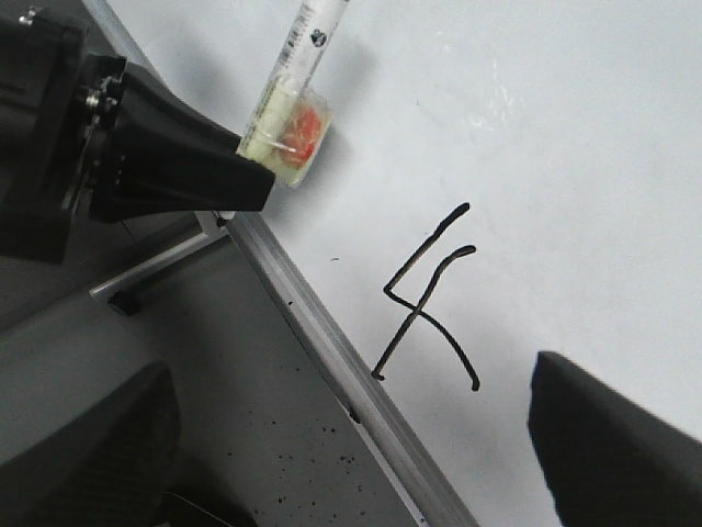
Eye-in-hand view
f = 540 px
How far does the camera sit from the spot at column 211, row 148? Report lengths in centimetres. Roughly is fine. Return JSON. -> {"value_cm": 23}
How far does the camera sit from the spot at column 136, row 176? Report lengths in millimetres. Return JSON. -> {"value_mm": 222}
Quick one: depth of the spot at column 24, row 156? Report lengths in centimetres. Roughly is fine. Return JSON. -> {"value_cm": 18}
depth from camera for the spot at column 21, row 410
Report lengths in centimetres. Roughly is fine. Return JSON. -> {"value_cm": 122}
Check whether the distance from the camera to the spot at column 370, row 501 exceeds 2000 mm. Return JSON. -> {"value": false}
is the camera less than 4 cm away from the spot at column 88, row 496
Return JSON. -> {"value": false}
